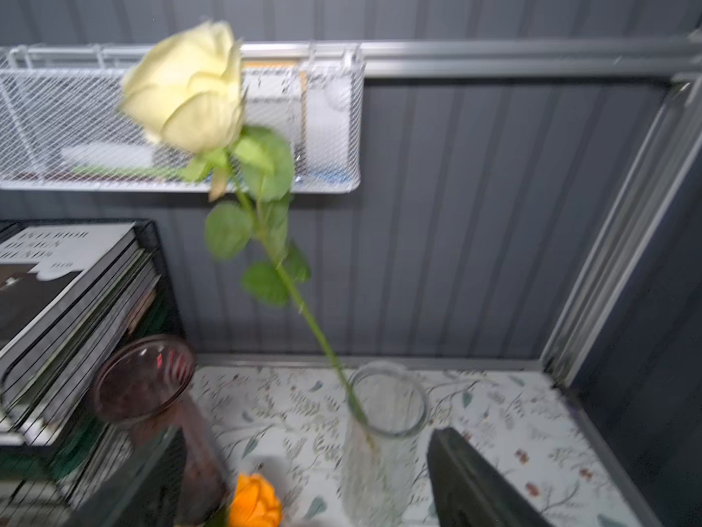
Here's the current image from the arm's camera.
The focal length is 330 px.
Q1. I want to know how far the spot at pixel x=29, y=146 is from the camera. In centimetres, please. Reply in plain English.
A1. The spot at pixel x=29, y=146 has a depth from the camera of 29 cm.

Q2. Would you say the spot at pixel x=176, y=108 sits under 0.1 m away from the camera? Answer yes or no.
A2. no

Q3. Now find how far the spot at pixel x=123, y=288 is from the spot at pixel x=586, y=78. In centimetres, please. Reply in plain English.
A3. The spot at pixel x=586, y=78 and the spot at pixel x=123, y=288 are 62 cm apart.

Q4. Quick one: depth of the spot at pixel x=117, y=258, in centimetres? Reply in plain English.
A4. From the lens, the spot at pixel x=117, y=258 is about 40 cm away.

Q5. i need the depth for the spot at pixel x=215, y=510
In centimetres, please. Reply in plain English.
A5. From the viewpoint of this photo, the spot at pixel x=215, y=510 is 40 cm away.

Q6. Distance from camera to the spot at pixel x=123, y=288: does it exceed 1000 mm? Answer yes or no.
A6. no

